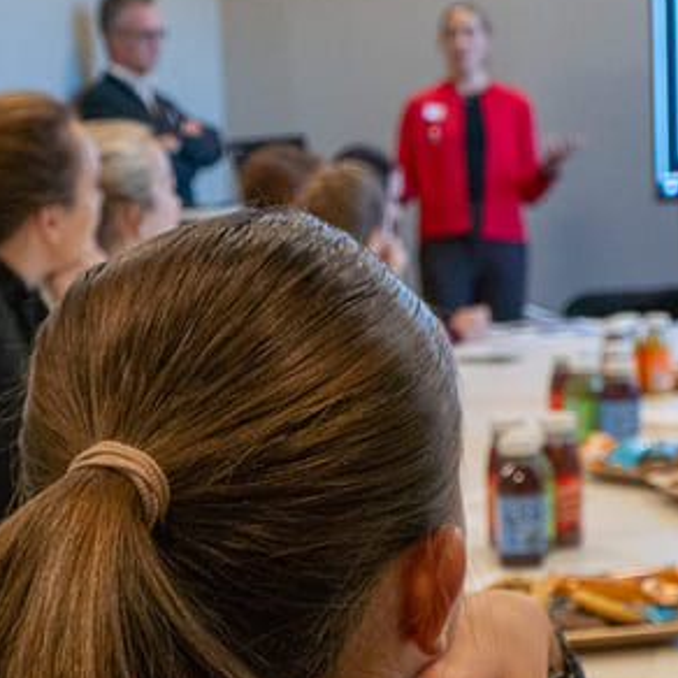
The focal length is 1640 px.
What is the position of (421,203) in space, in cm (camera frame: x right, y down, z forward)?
(32, -53, 652)

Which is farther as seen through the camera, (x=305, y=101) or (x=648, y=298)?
(x=305, y=101)

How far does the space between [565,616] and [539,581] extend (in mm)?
86

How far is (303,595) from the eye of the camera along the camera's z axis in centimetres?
69

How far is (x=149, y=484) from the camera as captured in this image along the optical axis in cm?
64

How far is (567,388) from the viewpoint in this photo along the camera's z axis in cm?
255

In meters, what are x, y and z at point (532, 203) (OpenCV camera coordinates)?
(0.73, -0.51, 6.44)

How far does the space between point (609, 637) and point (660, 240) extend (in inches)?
224

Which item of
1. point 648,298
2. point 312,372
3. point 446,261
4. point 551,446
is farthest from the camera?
point 446,261

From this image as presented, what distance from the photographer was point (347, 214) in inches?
136

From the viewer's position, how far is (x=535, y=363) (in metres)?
3.44

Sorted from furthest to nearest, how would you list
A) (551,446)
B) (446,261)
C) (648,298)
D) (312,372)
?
(446,261), (648,298), (551,446), (312,372)

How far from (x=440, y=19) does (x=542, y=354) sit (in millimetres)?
3862

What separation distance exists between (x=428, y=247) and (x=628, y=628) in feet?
16.6

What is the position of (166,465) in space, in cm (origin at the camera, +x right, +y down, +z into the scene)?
(-7, 5, 65)

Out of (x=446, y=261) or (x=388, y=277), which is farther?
(x=446, y=261)

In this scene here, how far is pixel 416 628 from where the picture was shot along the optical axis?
0.76 metres

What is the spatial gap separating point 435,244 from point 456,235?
9cm

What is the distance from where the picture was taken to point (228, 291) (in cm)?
68

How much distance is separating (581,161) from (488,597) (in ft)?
20.5

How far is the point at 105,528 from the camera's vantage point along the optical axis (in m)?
0.62

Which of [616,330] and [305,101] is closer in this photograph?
[616,330]

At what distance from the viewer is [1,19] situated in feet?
17.7
